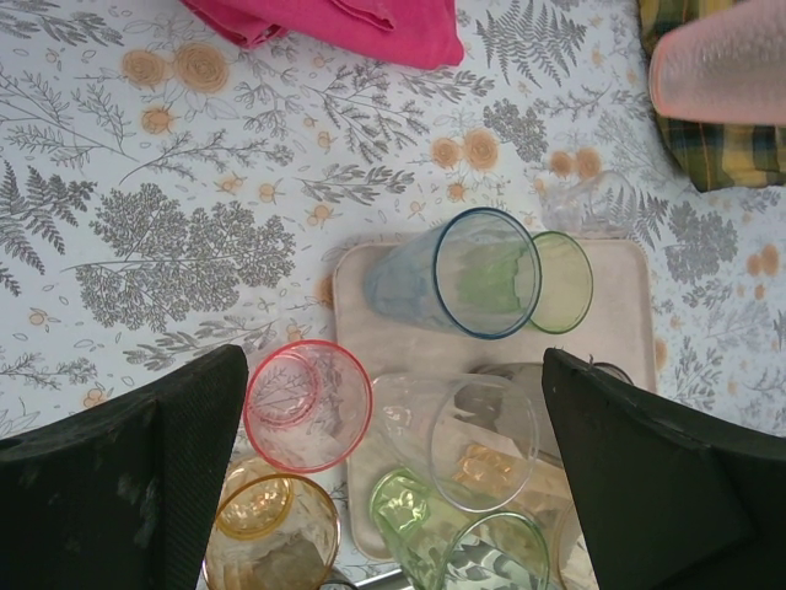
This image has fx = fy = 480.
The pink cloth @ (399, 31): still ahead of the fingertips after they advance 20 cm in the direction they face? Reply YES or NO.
YES
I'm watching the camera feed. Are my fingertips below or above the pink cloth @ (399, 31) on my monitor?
below
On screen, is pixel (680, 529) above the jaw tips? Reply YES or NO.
NO
